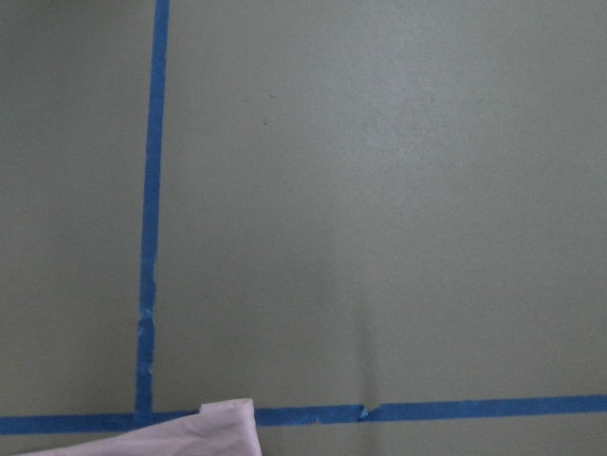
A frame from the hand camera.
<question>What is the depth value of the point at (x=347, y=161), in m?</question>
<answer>0.295 m</answer>
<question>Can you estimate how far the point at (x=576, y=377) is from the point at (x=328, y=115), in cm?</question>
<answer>22.8 cm</answer>
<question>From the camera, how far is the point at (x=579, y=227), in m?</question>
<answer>0.289 m</answer>
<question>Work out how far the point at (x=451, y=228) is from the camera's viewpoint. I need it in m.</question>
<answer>0.286 m</answer>
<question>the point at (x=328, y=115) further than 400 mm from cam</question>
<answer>No</answer>
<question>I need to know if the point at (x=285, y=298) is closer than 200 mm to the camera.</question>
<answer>No</answer>
